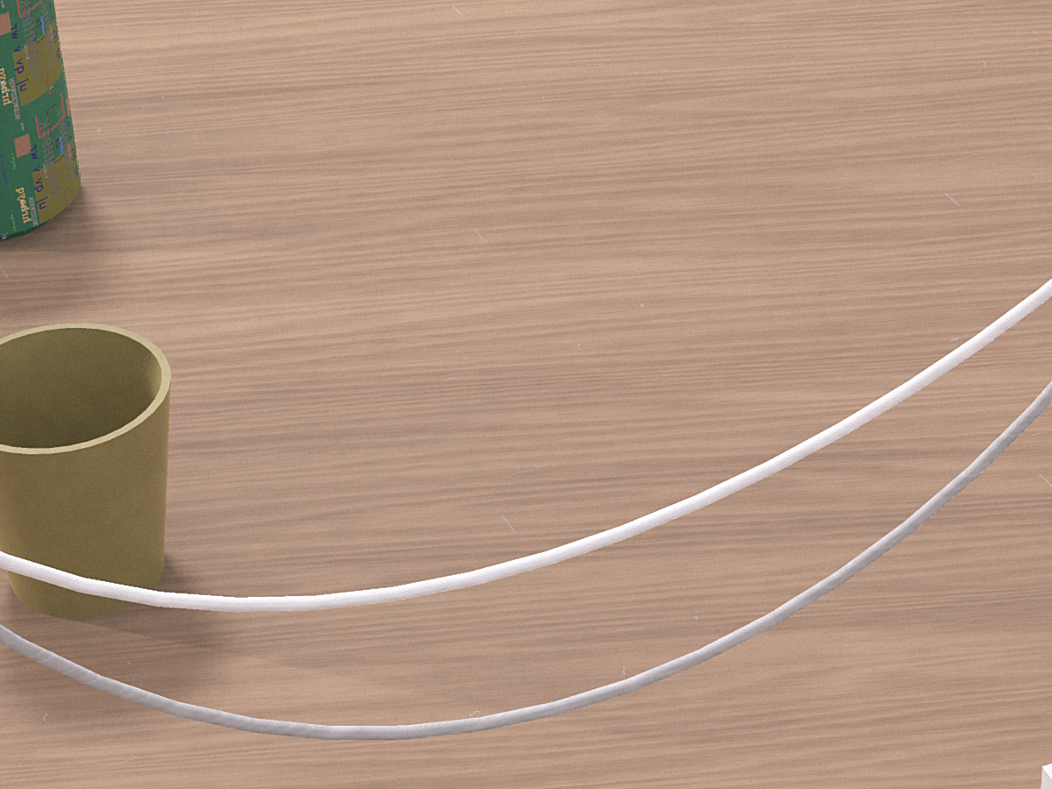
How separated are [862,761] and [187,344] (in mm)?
345

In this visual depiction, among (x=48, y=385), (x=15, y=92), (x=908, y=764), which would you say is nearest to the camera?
(x=908, y=764)

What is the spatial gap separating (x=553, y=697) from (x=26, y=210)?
36.1cm

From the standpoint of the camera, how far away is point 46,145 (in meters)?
1.255

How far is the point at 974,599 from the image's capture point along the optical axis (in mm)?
1054

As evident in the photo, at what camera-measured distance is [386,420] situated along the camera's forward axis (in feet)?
3.791

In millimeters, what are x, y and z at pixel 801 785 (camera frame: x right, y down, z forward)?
(87, 123, 983)

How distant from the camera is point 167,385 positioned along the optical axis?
104.3cm

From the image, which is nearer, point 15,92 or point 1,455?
point 1,455

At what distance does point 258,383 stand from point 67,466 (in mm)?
168

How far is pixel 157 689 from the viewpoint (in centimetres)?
103.7

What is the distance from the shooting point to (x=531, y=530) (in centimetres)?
109.7

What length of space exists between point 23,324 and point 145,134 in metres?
0.147

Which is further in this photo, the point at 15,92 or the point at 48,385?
the point at 15,92

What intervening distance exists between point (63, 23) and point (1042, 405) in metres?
0.712

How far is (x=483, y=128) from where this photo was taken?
4.349ft

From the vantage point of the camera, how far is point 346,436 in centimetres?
114.9

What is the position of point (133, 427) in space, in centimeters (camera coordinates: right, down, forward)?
(-12.8, 1.1, 102.5)

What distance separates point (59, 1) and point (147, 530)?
1.473 feet

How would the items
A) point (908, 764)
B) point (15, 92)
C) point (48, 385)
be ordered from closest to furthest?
point (908, 764), point (48, 385), point (15, 92)

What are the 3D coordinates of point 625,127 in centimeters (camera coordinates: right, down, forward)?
(4.2, -11.3, 132.0)

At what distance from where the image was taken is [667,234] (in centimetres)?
125.0

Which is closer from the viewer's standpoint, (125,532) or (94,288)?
(125,532)
